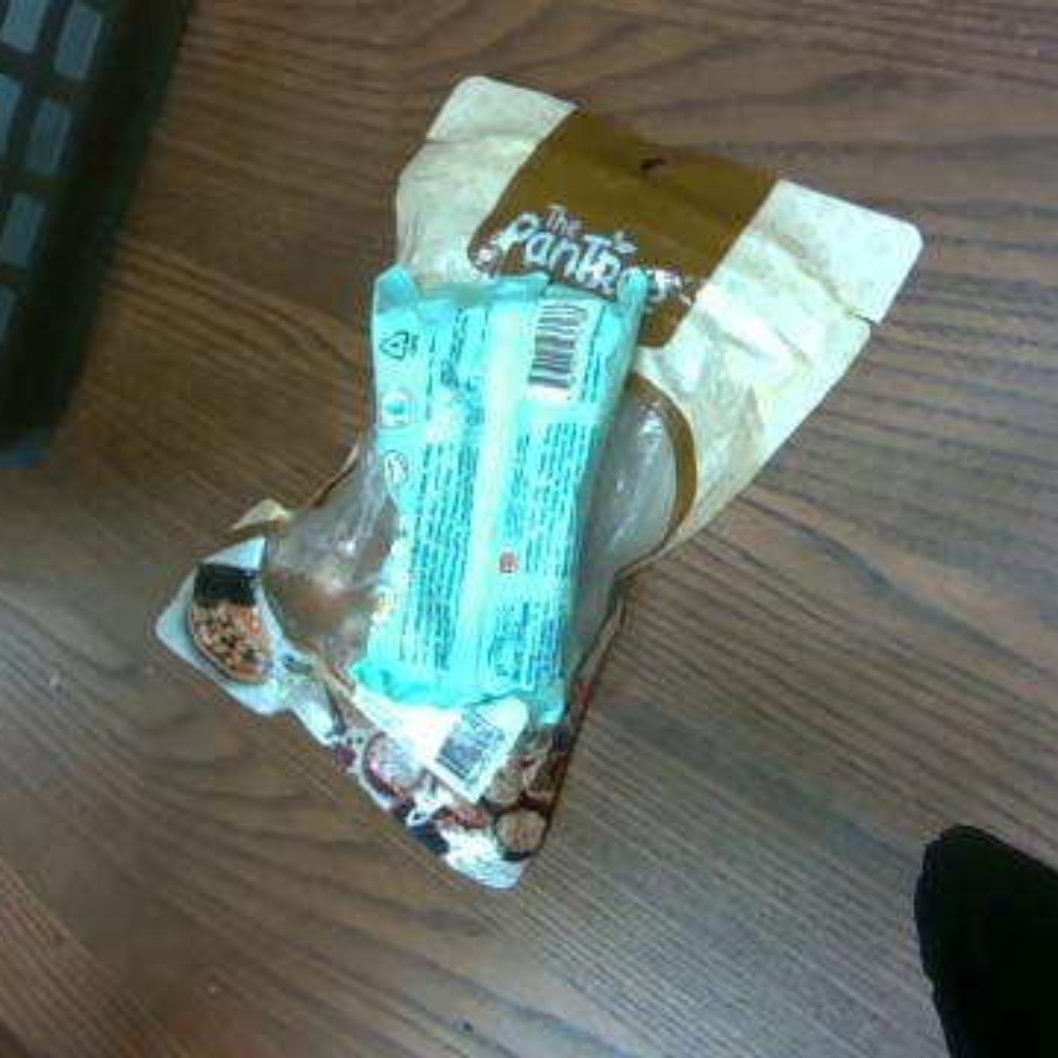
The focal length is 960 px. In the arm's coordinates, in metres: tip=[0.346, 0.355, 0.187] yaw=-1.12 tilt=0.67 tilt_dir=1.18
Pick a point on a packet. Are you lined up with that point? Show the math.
Packet: at (548, 195)
Going straight down, the gripper lands at: (795, 685)
Offset right in the image ≈ -0.063 m
Offset up in the image ≈ 0.143 m
Image right, in the arm's axes = (cos(yaw), sin(yaw)) = (cos(-1.12), sin(-1.12)) = (0.436, -0.900)
Image up, in the arm's axes = (-sin(yaw), cos(yaw)) = (0.900, 0.436)
Move = offset right * image right + offset up * image up = -0.063 * (0.436, -0.900) + 0.143 * (0.900, 0.436) = (0.101, 0.119) m
New position = tip + move = (0.346, 0.355) + (0.101, 0.119) = (0.447, 0.474) m
Length of the move = sqrt(0.101^2 + 0.119^2) = 0.156 m
Lined up (within 0.02 m)? 0.156 >= 0.02, so no
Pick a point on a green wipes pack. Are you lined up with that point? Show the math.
Green wipes pack: at (504, 354)
Going straight down, the gripper lands at: (795, 685)
Offset right in the image ≈ -0.066 m
Offset up in the image ≈ 0.090 m
Image right, in the arm's axes = (cos(yaw), sin(yaw)) = (cos(-1.12), sin(-1.12)) = (0.436, -0.900)
Image up, in the arm's axes = (-sin(yaw), cos(yaw)) = (0.900, 0.436)
Move = offset right * image right + offset up * image up = -0.066 * (0.436, -0.900) + 0.090 * (0.900, 0.436) = (0.052, 0.099) m
New position = tip + move = (0.346, 0.355) + (0.052, 0.099) = (0.398, 0.454) m
Length of the move = sqrt(0.052^2 + 0.099^2) = 0.112 m
Lined up (within 0.02 m)? 0.112 >= 0.02, so no
